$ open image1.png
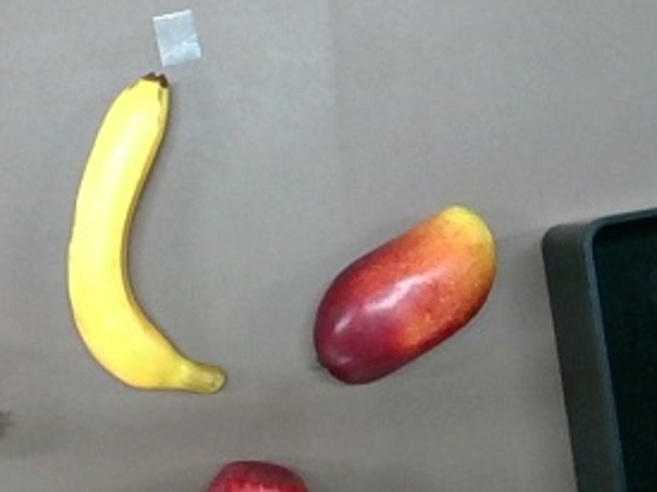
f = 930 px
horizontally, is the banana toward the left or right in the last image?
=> Left.
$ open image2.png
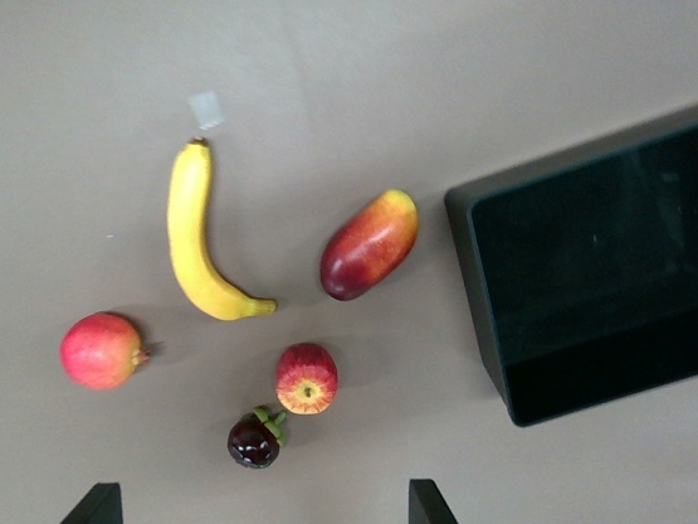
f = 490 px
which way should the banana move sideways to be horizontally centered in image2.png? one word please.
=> Right.
